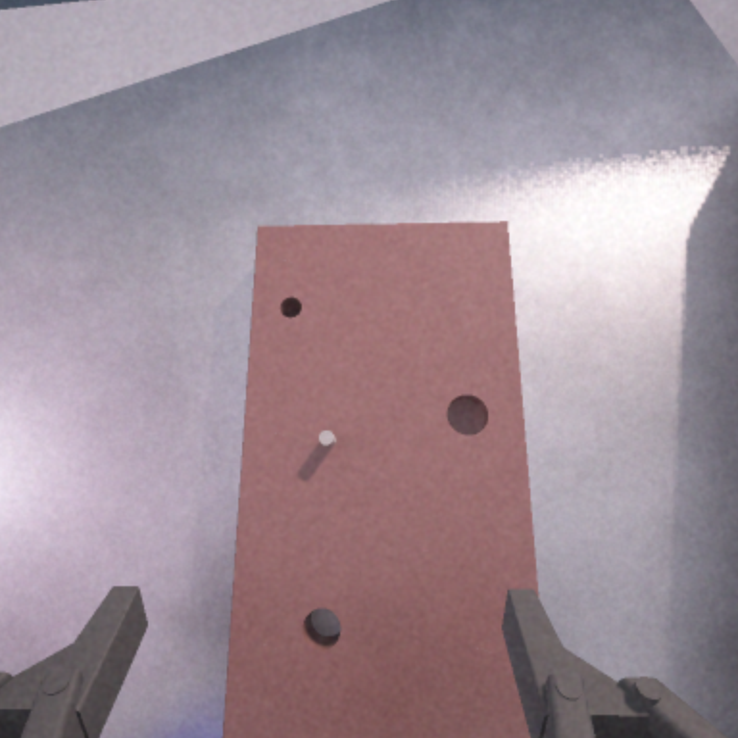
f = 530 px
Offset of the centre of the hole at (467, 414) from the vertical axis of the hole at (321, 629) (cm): 8 centimeters
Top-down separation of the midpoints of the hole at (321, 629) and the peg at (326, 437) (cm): 6 centimeters
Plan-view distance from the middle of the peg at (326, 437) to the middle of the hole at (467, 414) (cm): 5 centimeters
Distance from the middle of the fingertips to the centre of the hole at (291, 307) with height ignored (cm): 10 centimeters
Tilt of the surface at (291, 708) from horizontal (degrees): 0 deg
